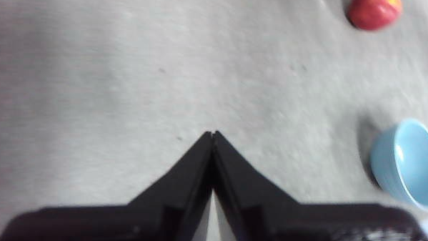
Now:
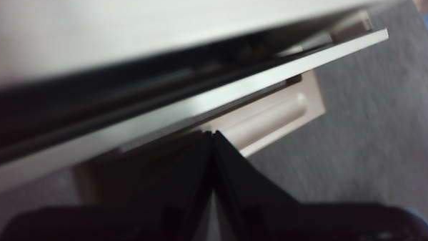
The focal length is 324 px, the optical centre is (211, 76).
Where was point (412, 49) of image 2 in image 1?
out of view
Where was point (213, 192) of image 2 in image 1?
on the gripper
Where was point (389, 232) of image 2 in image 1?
on the gripper
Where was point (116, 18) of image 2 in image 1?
out of view
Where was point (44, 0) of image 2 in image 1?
out of view
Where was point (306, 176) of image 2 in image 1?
[338, 79]
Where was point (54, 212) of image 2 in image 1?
on the gripper
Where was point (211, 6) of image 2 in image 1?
out of view
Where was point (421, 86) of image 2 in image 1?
out of view
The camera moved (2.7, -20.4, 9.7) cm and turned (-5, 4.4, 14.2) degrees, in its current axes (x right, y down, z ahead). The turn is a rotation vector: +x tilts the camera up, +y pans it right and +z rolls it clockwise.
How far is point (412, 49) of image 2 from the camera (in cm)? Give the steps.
In image 1: out of view, so can't triangulate
Depth ≈ 64.1 cm
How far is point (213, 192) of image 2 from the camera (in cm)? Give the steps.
In image 1: it moves with the camera, so can't triangulate
Depth ≈ 12.3 cm
